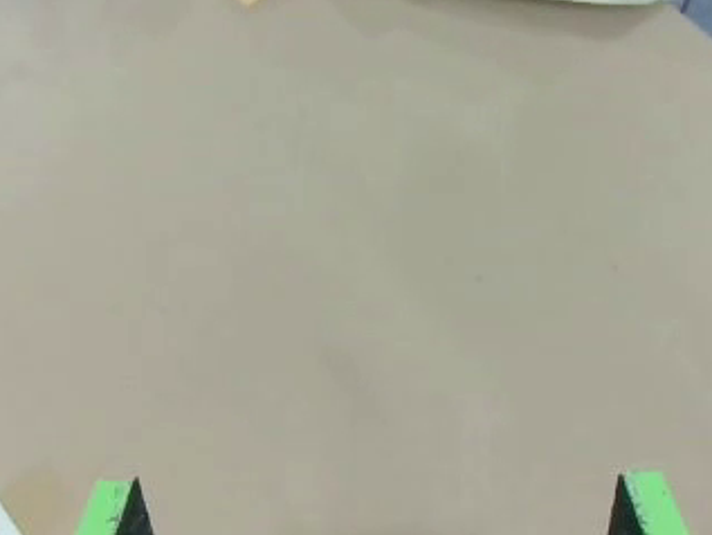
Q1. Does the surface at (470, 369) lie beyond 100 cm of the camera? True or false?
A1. false

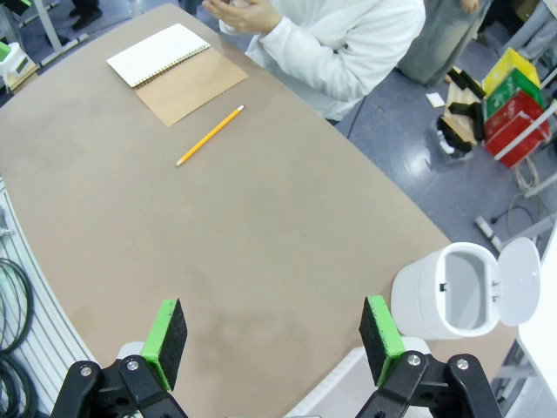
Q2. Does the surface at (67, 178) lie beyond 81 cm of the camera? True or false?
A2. false

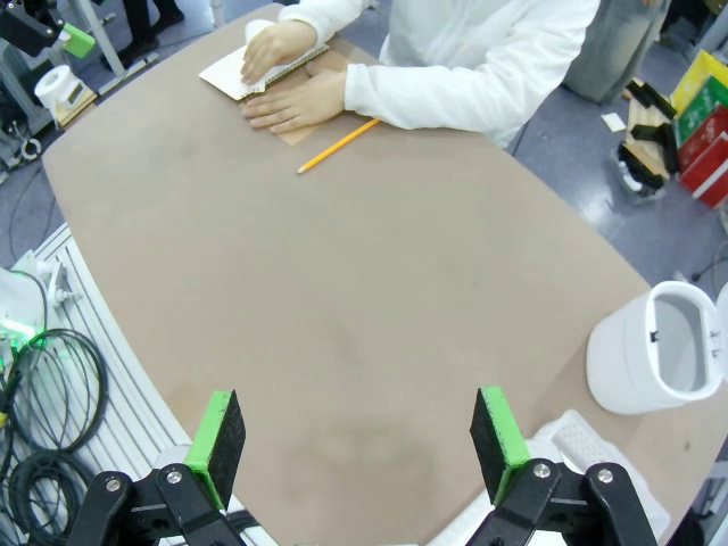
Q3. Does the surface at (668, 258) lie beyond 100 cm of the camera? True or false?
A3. true

